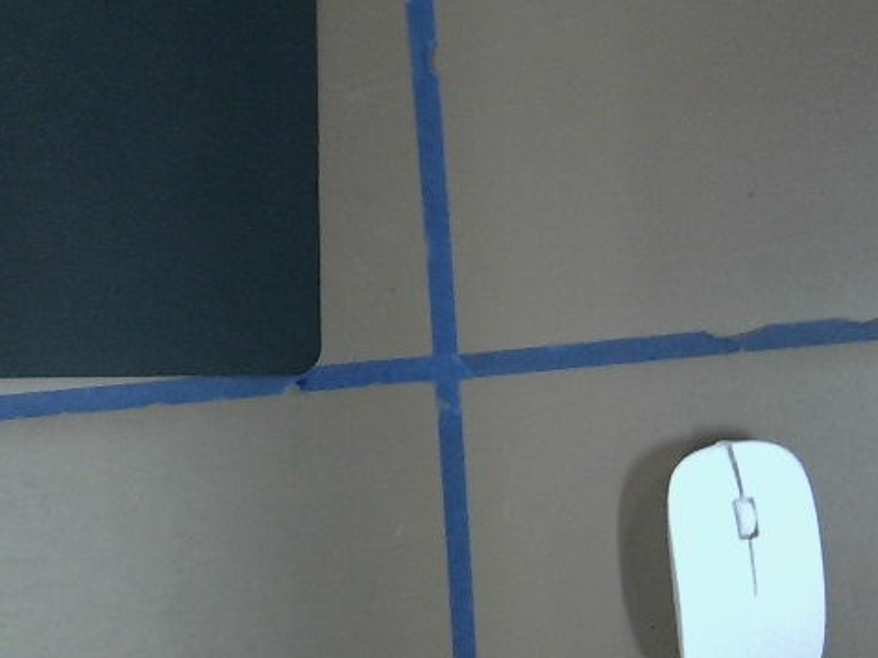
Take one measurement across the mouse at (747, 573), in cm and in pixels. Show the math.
Actual span ≈ 5.8 cm
Endpoints: (674, 580), (823, 567)
Apparent span = √((823 - 674)² + (580 - 567)²) = 150 px
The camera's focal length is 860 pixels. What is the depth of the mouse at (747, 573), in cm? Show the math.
Depth = focal length · actual span / apparent span = 860 · 5.8 / 150 = 33.3 cm
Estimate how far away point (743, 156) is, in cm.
32.3
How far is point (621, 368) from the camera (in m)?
0.338
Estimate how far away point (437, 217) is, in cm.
32.5
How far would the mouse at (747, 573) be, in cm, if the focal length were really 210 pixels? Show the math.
Depth = focal length · actual span / apparent span = 210 · 5.8 / 150 = 8.1 cm
